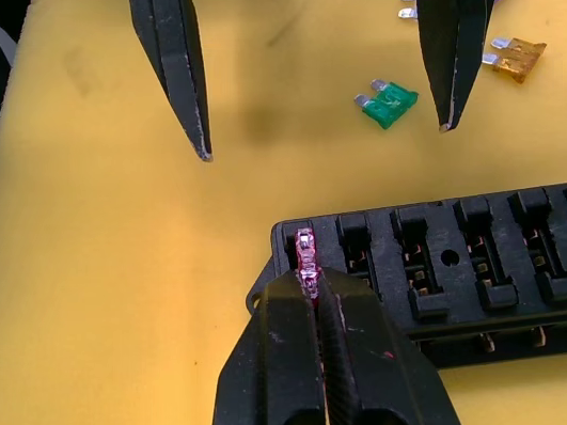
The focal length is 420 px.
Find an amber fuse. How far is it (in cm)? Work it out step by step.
Location: (519, 57)
Opposite edges: (491, 41), (534, 64)
Apparent span = sqrt((534 - 491)^2 + (64 - 41)^2) = 49 px
True span: about 1.9 cm
Depth = focal length * true span / apparent span = 420 * 1.9 / 49 = 16.3 cm
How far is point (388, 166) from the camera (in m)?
0.151
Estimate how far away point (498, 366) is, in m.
0.124
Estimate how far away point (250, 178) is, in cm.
15.3
